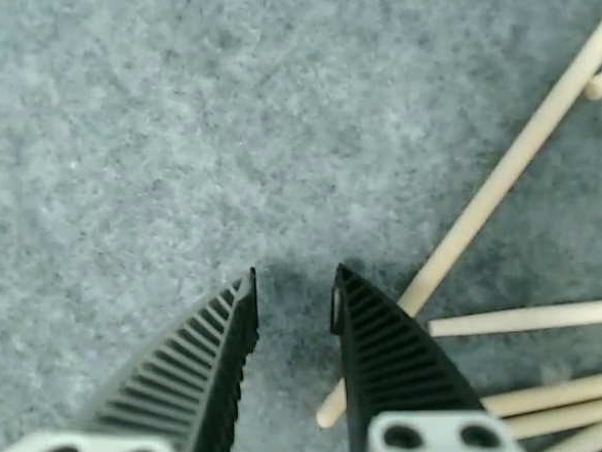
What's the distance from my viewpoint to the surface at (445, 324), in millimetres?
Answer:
124 mm
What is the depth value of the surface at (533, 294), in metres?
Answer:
0.125 m
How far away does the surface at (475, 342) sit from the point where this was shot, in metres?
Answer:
0.128 m
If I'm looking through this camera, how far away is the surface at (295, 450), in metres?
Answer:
0.133 m
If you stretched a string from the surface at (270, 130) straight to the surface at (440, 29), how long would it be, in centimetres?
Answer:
4.9 cm
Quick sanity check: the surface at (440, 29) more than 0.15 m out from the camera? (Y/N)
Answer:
N
